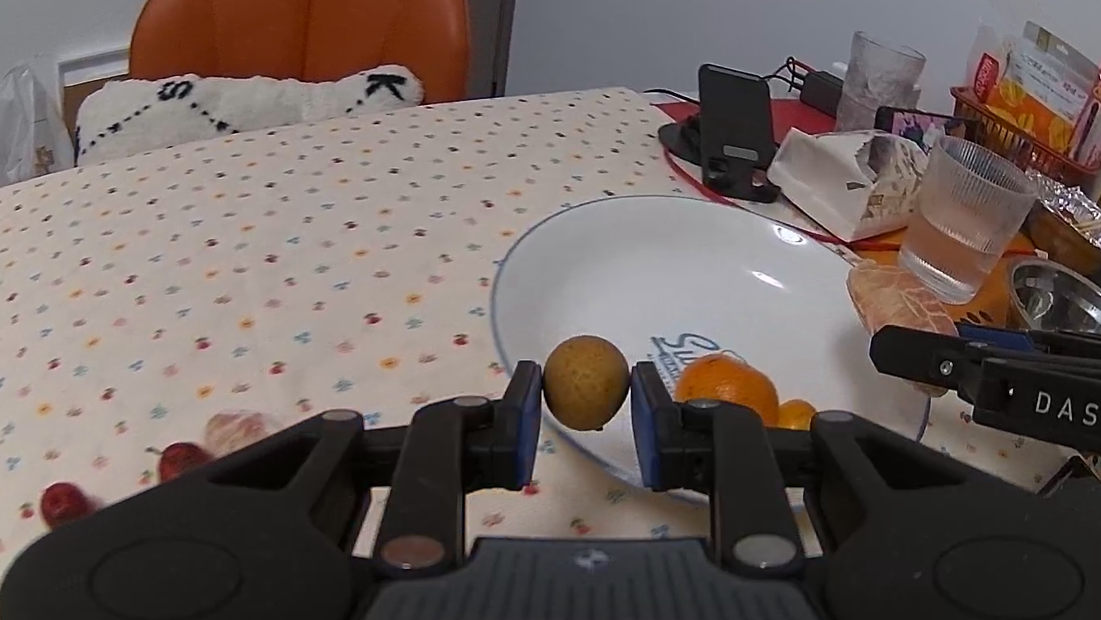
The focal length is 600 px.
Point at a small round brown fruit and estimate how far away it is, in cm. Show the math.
Pixel: (584, 382)
Opposite edges: (586, 335), (586, 431)
Span in pixels = 431 - 335 = 96 px
Actual span ~ 2.4 cm
Depth = focal length * actual span / span in pixels = 600 * 2.4 / 96 = 15.0 cm
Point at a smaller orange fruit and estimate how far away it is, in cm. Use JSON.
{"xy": [795, 413], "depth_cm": 22.8}
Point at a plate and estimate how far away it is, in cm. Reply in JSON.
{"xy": [644, 252], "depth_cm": 32.6}
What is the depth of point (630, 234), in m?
0.33
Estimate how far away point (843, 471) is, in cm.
7.7
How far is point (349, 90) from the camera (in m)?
0.63
